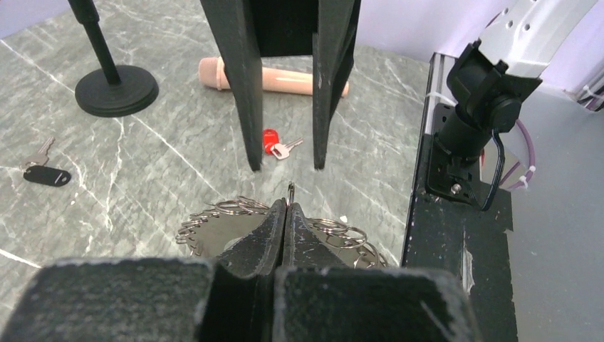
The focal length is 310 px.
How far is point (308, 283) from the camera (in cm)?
3.2
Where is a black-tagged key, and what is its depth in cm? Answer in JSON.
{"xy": [43, 174], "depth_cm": 35.1}
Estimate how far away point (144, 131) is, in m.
0.417
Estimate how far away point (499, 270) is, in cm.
33.7
